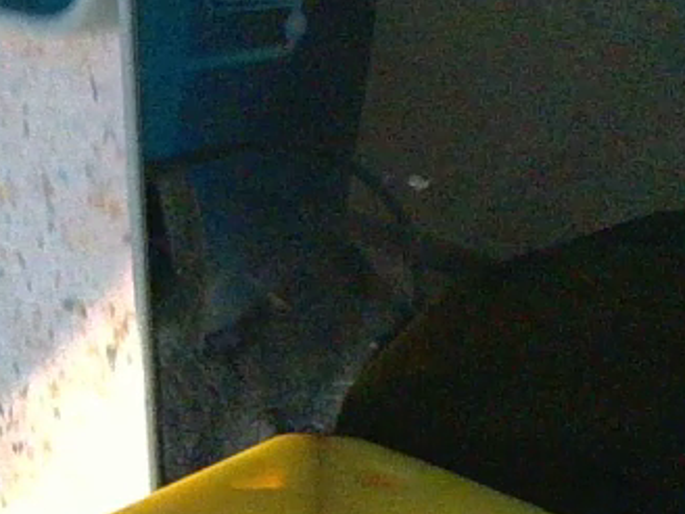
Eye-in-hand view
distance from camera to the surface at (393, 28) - 0.08 meters
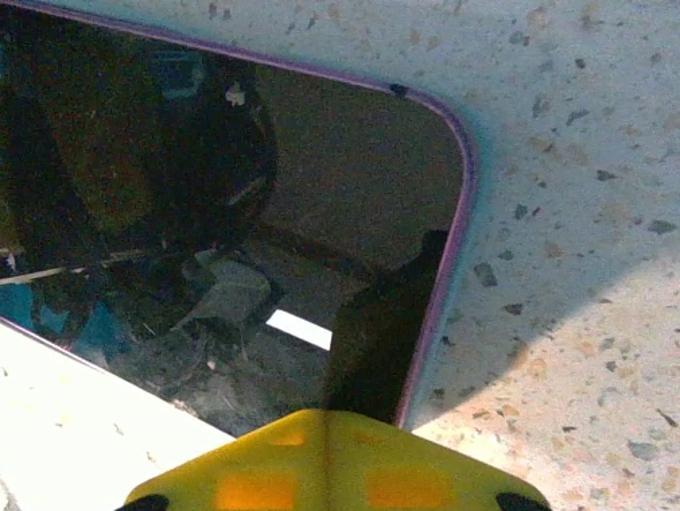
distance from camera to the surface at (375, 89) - 0.09 meters
